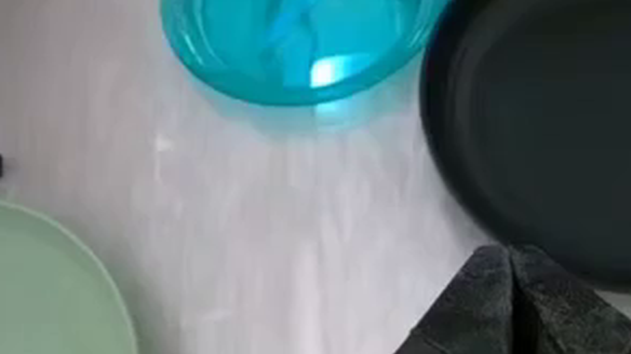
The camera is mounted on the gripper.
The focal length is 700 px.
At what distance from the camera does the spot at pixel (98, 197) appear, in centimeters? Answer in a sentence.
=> It's 36.3 centimetres away.
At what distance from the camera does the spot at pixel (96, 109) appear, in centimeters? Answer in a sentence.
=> It's 38.6 centimetres away.
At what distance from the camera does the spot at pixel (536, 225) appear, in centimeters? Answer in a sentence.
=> It's 29.9 centimetres away.
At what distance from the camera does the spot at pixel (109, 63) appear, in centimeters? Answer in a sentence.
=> It's 39.7 centimetres away.
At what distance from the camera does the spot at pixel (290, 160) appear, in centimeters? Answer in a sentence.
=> It's 35.0 centimetres away.
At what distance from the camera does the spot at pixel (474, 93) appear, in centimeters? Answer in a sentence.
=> It's 33.4 centimetres away.
